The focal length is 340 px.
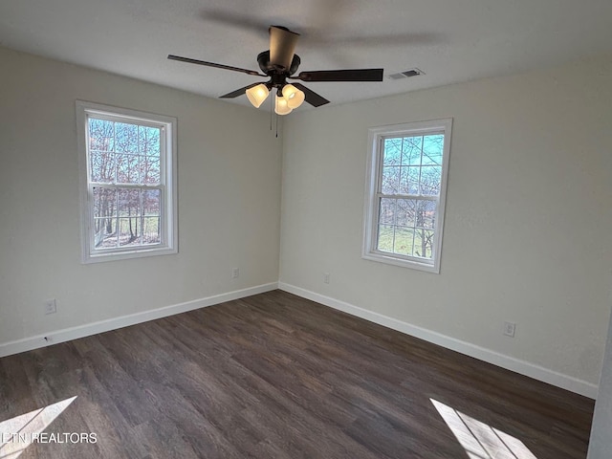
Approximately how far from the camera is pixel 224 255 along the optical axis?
14.0 feet

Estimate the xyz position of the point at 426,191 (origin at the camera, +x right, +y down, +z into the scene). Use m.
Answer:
(1.22, -0.38, 3.43)

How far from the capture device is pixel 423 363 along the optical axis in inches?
116

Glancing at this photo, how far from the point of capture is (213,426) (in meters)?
2.07

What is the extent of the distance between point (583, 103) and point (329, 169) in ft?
7.99

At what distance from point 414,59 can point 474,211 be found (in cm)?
141

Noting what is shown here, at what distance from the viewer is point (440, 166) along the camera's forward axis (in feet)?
10.8

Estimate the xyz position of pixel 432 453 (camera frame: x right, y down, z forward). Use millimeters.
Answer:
(724, 1281, 1925)

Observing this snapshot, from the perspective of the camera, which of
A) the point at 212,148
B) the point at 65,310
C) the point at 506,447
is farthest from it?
the point at 212,148

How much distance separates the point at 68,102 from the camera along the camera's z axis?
294 centimetres

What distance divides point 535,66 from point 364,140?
164 centimetres

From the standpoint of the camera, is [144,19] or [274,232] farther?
[274,232]

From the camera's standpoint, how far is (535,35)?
2111mm

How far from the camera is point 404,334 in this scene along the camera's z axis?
354 cm

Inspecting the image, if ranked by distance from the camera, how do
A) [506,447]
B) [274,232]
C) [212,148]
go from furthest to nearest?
[274,232], [212,148], [506,447]

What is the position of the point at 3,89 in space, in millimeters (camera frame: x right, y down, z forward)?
(-2359, -1092, 2627)

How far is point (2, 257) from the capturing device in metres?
2.73

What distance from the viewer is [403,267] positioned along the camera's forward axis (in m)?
3.56

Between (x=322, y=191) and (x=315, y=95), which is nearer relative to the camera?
(x=315, y=95)

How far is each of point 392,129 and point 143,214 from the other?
2787mm

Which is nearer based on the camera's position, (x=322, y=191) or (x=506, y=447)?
(x=506, y=447)

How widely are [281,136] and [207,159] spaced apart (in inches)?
46.8

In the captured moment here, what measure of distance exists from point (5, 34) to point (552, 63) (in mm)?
3957
